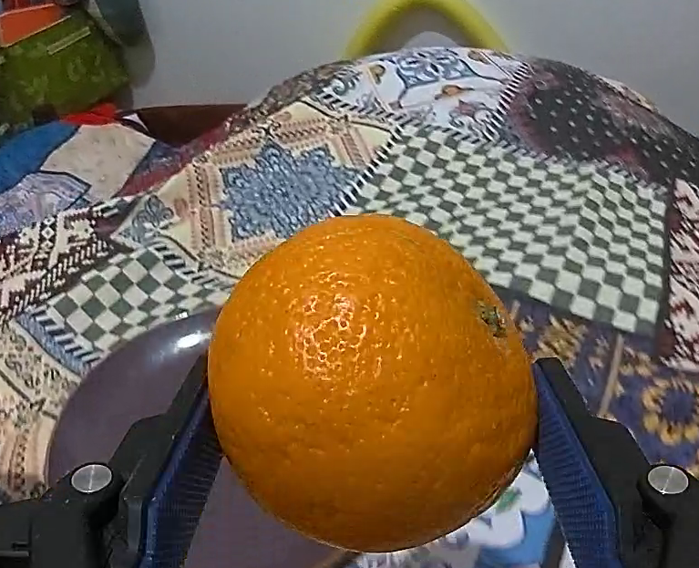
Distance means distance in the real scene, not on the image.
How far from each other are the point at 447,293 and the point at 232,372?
0.038 m

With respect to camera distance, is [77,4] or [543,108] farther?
[77,4]

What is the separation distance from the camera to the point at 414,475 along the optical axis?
81 millimetres

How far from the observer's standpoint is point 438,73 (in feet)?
1.899

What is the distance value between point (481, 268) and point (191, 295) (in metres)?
0.208

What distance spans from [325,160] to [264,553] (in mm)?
380

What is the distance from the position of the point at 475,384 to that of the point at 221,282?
1.146 feet

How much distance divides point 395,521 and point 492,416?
0.075 feet

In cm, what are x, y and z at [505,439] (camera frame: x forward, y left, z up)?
(8.8, -2.5, -2.6)

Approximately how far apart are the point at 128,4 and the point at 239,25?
1.195 feet

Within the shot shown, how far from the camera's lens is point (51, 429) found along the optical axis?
295 mm

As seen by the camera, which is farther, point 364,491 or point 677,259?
point 677,259

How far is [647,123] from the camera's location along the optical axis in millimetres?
515

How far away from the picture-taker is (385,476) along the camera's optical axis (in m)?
0.081

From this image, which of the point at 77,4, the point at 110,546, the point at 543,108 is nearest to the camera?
the point at 110,546

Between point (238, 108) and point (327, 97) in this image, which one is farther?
point (238, 108)

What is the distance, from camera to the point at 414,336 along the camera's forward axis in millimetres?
86

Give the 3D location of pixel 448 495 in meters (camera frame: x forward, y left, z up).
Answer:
(0.084, -0.015, -0.034)

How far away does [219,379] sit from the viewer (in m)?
0.095

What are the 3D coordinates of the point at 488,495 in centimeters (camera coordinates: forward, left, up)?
(9.0, -2.3, -3.7)

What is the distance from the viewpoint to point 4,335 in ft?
1.121

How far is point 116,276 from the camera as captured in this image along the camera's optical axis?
15.69 inches

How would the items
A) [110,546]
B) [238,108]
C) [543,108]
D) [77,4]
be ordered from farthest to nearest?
[77,4] → [238,108] → [543,108] → [110,546]
